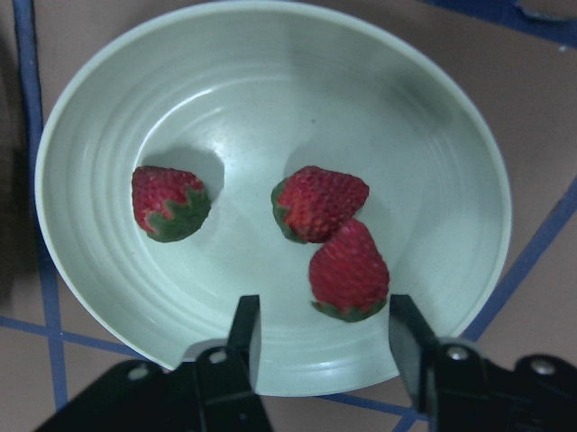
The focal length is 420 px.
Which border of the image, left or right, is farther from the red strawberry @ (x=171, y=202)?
right
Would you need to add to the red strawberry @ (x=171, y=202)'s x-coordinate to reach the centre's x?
yes
